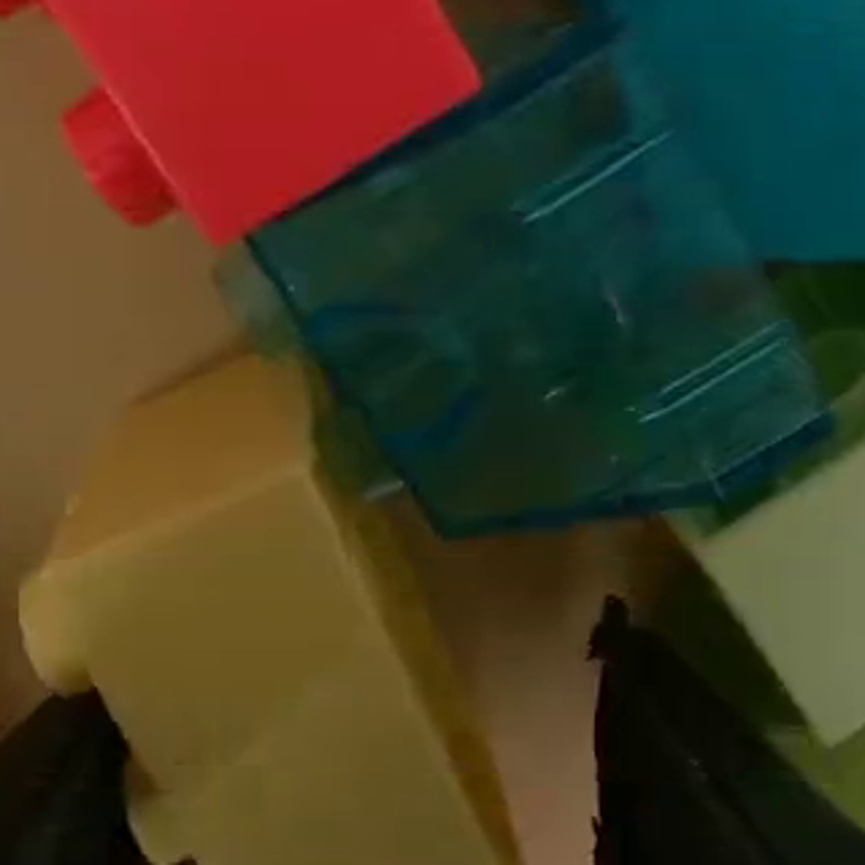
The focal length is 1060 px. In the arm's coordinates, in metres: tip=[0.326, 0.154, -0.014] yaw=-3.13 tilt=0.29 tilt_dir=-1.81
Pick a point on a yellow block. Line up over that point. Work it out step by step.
Yellow block: at (282, 690)
Spot straight below the gripper: (379, 690)
Gap right in the picture ≈ -0.009 m
Gap up in the picture ≈ 0.013 m
Picture right, in the arm's axes = (cos(yaw), sin(yaw)) = (cos(-3.13), sin(-3.13)) = (-1.000, -0.012)
Picture up, in the arm's axes = (-sin(yaw), cos(yaw)) = (0.012, -1.000)
Move = gap right × picture right + gap up × picture up = -0.009 × (-1.000, -0.012) + 0.013 × (0.012, -1.000) = (0.009, -0.013) m
New position = tip + move = (0.326, 0.154) + (0.009, -0.013) = (0.335, 0.141) m
Length of the move = √(0.009² + (-0.013)²) = 0.016 m
Already lined up (within 0.02 m)? 0.016 < 0.02, so yes
